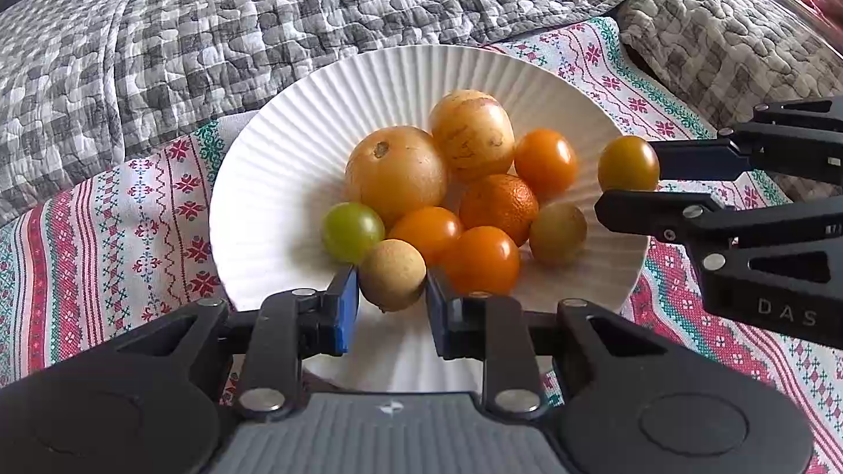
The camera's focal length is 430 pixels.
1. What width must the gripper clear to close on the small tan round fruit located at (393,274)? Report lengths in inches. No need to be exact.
1 inch
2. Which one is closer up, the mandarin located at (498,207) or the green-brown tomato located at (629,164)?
the green-brown tomato
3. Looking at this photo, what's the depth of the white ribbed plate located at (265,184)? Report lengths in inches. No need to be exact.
9 inches
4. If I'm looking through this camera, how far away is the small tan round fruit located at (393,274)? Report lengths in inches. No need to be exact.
6 inches
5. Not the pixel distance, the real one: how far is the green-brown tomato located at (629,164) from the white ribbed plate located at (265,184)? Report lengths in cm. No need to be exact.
17 centimeters
